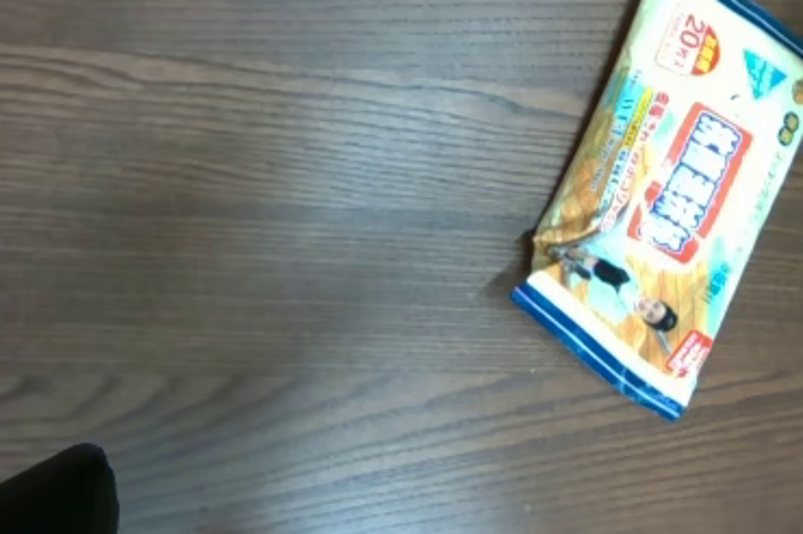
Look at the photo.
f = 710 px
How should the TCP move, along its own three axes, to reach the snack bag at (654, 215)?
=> right: 10.6 centimeters / down: 9.6 centimeters / forward: 30.1 centimeters
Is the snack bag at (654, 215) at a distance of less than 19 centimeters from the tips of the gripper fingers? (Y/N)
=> N
